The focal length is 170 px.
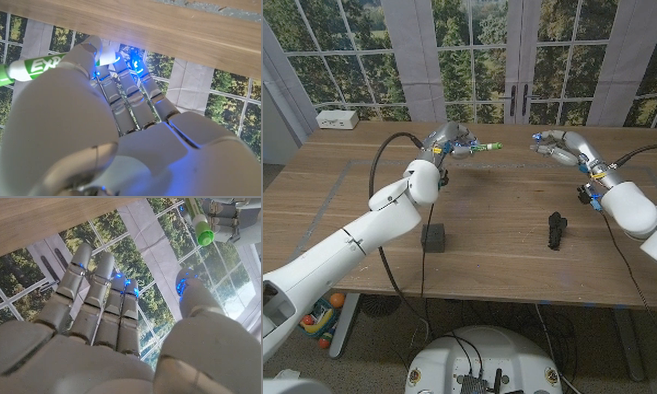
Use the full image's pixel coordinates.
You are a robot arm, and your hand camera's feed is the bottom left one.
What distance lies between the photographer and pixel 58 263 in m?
0.516

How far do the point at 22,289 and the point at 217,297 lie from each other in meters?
0.802

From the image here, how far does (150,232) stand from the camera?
0.680m

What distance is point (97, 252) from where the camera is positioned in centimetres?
57.5

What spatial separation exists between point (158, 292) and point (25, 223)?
1.547 ft

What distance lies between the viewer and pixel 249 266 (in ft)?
3.063

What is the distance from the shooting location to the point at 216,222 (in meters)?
0.287

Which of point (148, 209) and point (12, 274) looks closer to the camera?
point (12, 274)

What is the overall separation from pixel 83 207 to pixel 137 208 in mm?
269

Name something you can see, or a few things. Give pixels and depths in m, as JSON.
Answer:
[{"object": "marker", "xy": [202, 222], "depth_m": 0.206}]

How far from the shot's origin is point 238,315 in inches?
34.01

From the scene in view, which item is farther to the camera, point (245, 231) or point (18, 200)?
point (18, 200)

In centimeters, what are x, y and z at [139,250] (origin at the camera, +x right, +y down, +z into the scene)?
(3.4, -15.9, 64.9)

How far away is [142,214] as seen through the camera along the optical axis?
26.50 inches

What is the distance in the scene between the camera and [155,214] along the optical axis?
70.0 centimetres

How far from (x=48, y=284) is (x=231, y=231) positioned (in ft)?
1.541

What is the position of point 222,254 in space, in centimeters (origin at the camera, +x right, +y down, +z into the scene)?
(46.2, -19.0, 85.1)

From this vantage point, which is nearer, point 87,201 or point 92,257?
point 87,201
